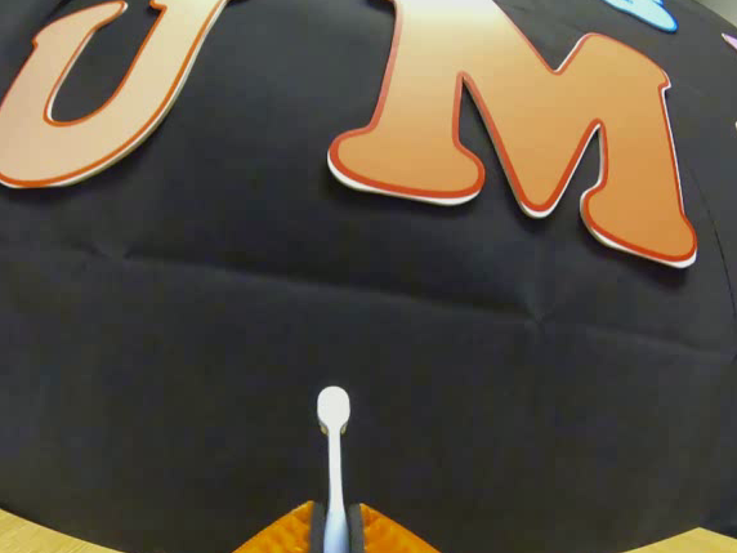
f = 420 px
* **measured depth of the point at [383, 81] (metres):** 0.319
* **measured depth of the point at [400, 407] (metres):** 0.299
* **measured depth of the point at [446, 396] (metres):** 0.304
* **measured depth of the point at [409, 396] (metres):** 0.300
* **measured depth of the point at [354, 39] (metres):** 0.331
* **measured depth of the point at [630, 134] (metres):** 0.335
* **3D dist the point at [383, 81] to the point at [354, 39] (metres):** 0.071
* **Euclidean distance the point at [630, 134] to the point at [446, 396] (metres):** 0.344
